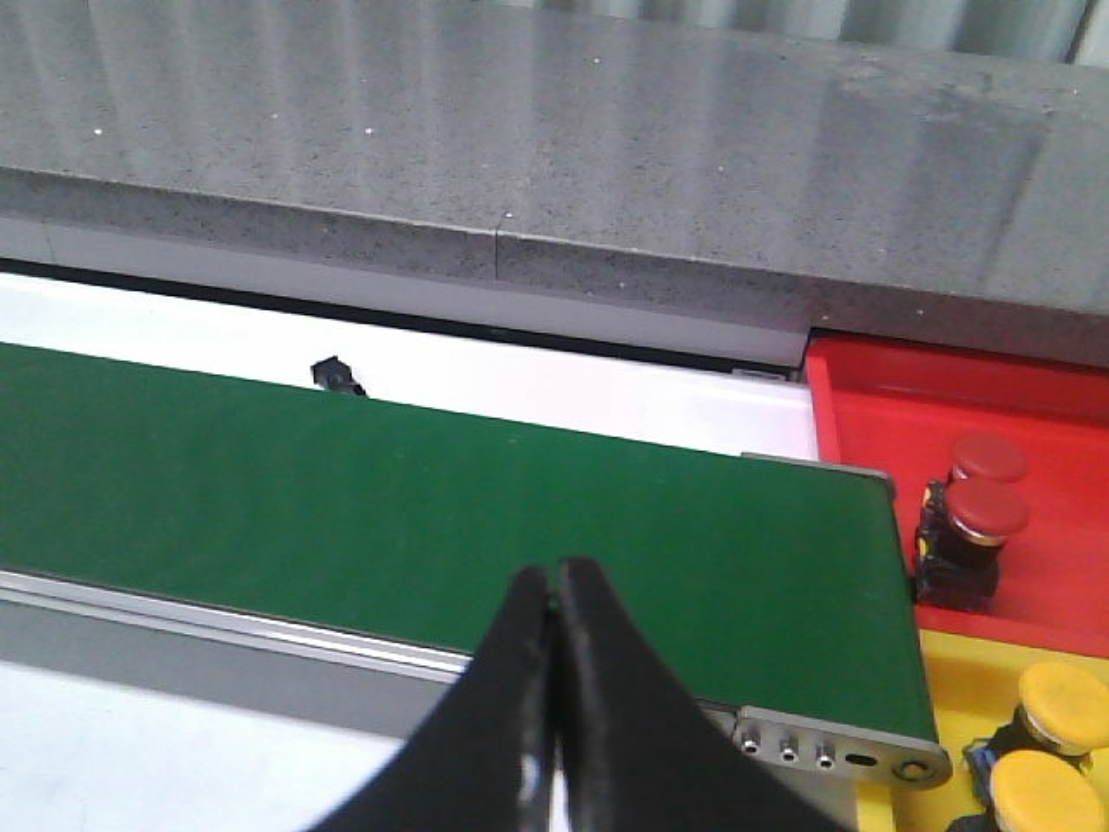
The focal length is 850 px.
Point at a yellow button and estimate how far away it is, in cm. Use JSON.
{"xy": [1042, 796], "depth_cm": 30.1}
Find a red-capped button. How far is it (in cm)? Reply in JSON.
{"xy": [988, 507], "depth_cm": 42.0}
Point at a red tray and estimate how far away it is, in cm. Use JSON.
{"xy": [894, 403], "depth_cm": 60.3}
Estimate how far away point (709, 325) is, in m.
0.61
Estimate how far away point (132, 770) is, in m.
0.37
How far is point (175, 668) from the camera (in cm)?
38.5
